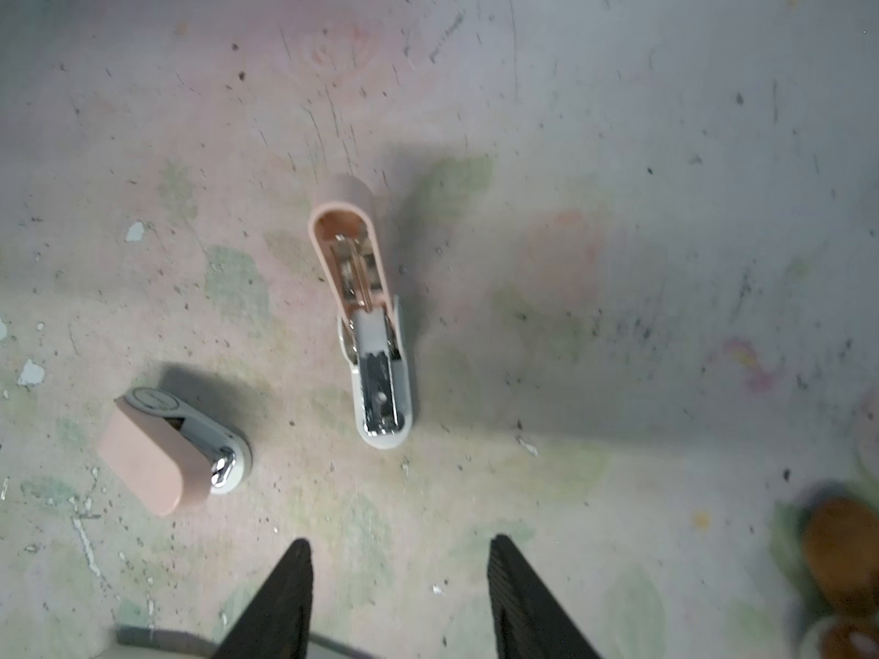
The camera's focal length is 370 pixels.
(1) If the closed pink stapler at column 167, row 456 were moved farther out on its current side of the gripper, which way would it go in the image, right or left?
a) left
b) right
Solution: a
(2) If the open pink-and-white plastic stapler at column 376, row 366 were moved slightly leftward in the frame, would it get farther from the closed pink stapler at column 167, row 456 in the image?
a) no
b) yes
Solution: a
